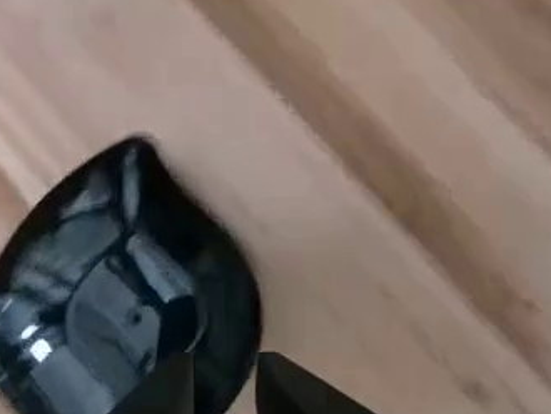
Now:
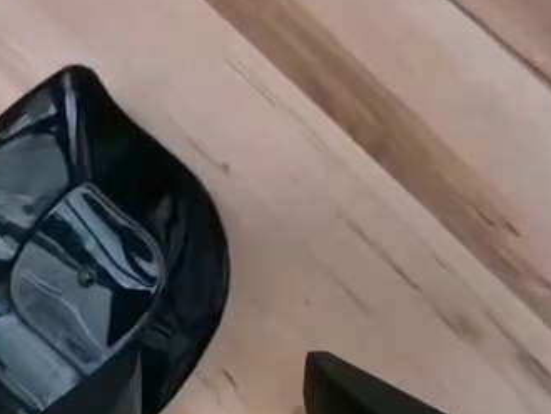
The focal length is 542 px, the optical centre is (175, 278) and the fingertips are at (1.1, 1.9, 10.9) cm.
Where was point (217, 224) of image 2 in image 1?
[251, 280]
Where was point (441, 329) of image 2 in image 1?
[454, 391]
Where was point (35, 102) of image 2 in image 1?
[94, 184]
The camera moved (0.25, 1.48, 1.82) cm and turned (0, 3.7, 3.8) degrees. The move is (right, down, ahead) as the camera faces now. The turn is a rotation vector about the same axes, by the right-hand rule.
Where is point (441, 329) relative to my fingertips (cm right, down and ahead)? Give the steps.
In image 1: (454, 391)
Lens distortion: small
Corrected for the turn = (454, 391) rotated by (0, -3.7, -3.8) degrees = (418, 371)
Shift in y = 371 - 329 = 42 px
Pixels from centre = 371 - 278 = 93 px
Depth = (focal length * move down - pixels from centre * move ahead) / shift = (542 * 1.48 - 93 * 1.82) / 42 = (802.16 - 169.26) / 42 = 632.9 / 42 = 15.1 cm
Right of the camera = (x - centre x) * depth / focal length = (441 - 175) * 15.1 / 542 = 7.4 cm
Down from the camera = (y - centre y) * depth / focal length = (329 - 278) * 15.1 / 542 = 1.4 cm
From the fingertips = (right, down, depth) - fingertips = (7.4, 1.4, 15.1) - (1.1, 1.9, 10.9) = (6.3, -0.5, 4.2) cm
Between the fingers? no
